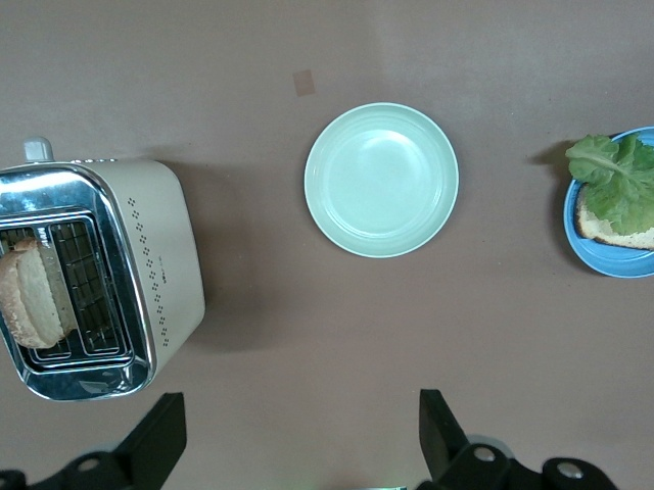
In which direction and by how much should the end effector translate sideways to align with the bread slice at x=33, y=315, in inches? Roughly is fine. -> 10 in left
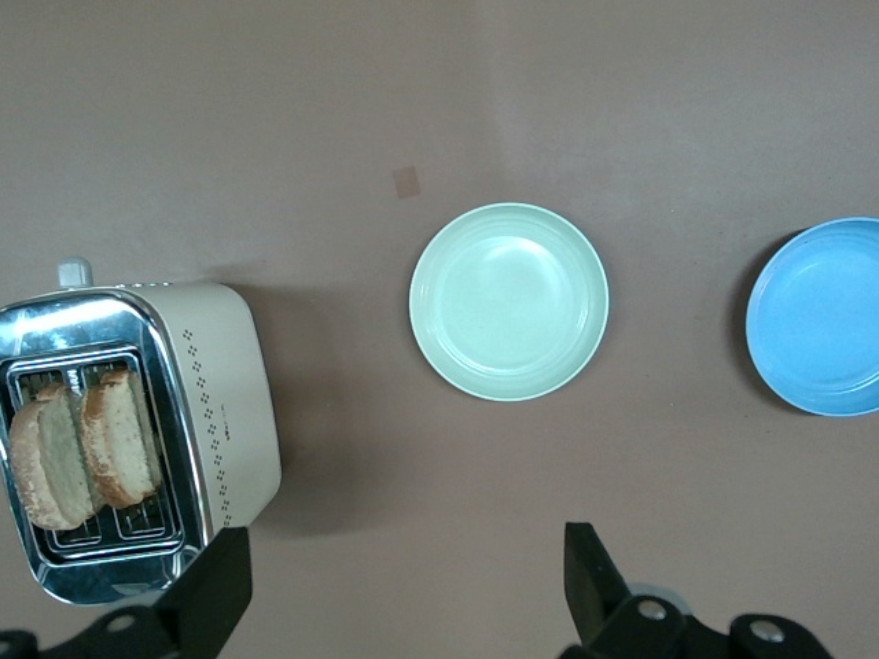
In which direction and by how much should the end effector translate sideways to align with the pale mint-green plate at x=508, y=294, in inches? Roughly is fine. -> 3 in right
